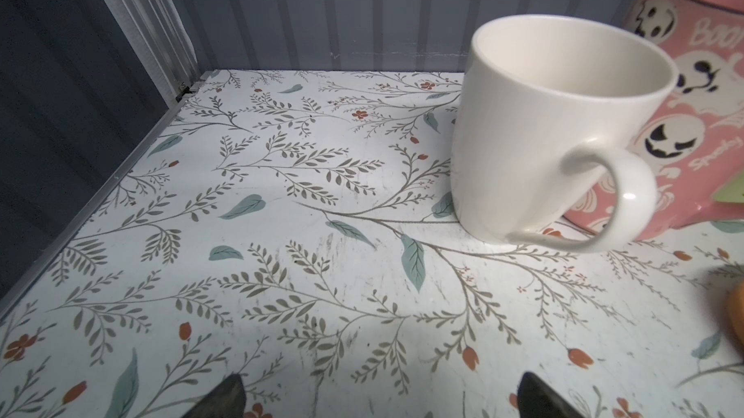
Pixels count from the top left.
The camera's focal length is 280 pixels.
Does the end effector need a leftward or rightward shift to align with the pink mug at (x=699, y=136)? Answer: right
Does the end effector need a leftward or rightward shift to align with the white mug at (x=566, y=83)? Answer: right
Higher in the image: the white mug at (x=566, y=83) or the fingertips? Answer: the white mug at (x=566, y=83)
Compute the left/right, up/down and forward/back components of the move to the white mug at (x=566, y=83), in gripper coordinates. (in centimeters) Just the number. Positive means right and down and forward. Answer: 10.8, -8.9, 11.2
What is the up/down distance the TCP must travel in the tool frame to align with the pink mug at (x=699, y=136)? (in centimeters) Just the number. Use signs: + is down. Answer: -6.8
